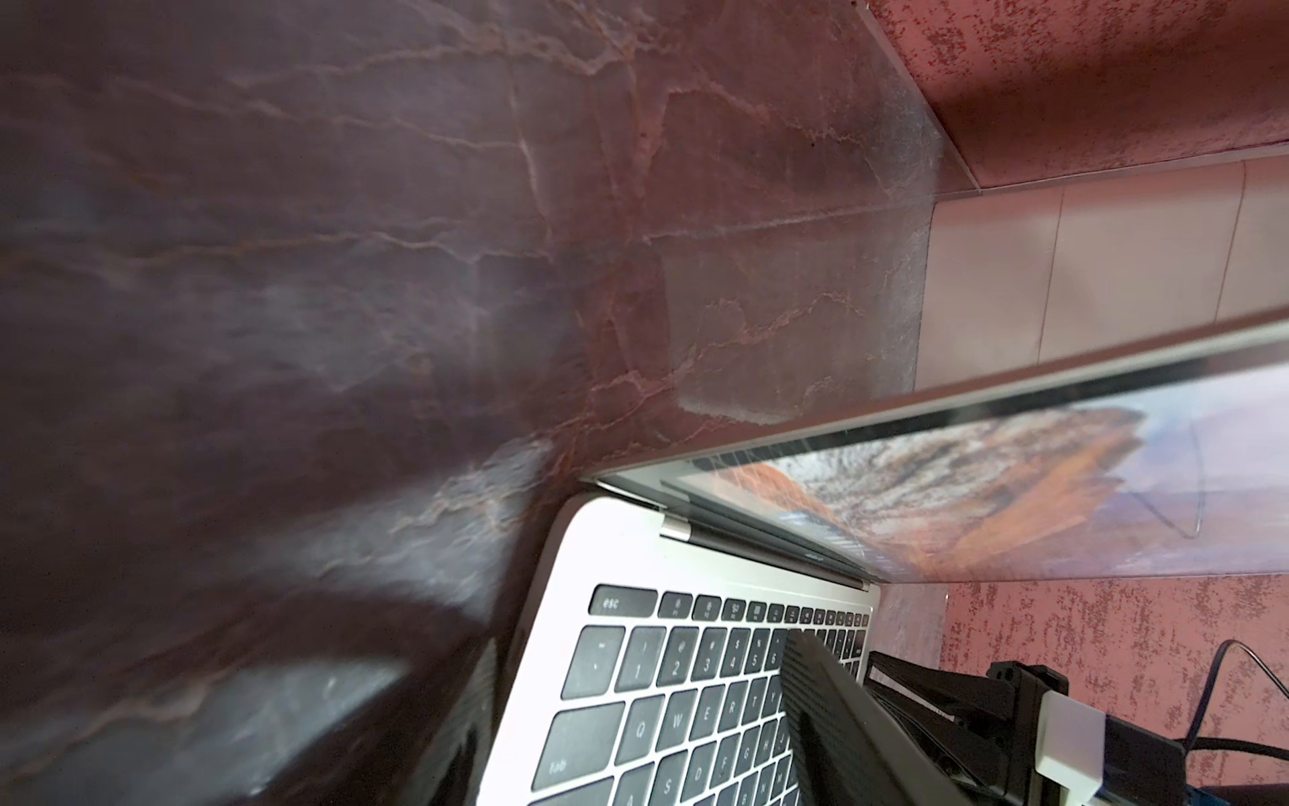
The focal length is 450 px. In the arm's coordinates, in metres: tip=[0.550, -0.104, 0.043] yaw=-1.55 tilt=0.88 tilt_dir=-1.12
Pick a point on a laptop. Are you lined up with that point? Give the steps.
Laptop: pixel (691, 552)
Going straight down, the gripper lands at: (589, 623)
Gap right in the picture ≈ 0.037 m
Gap up in the picture ≈ 0.004 m
Picture right, in the arm's axes = (cos(yaw), sin(yaw)) = (cos(-1.55), sin(-1.55)) = (0.021, -1.000)
Picture up, in the arm's axes = (-sin(yaw), cos(yaw)) = (1.000, 0.021)
Move = gap right × picture right + gap up × picture up = 0.037 × (0.021, -1.000) + 0.004 × (1.000, 0.021) = (0.005, -0.037) m
Goal = tip + move = (0.550, -0.104) + (0.005, -0.037) = (0.555, -0.141) m
Distance to move = √(0.005² + (-0.037)²) = 0.037 m
Lined up (within 0.02 m)? 0.037 ≥ 0.02, so no
